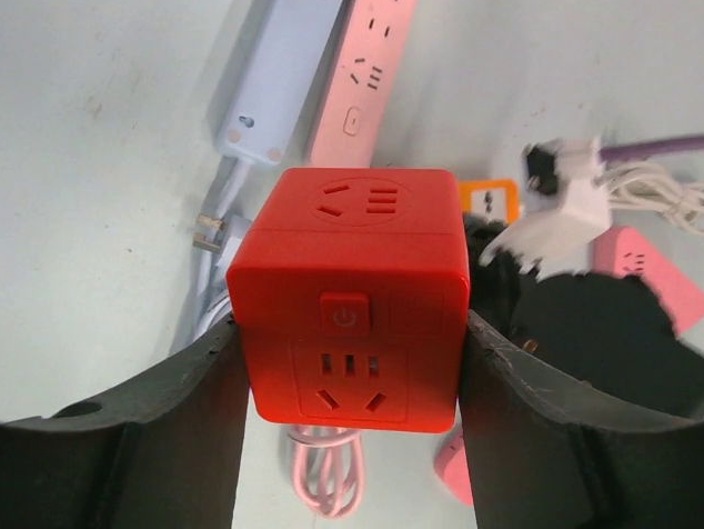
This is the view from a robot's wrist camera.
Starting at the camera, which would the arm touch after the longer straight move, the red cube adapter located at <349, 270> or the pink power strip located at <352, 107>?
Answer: The pink power strip.
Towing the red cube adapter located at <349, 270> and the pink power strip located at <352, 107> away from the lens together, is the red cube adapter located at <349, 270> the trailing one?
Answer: Yes.
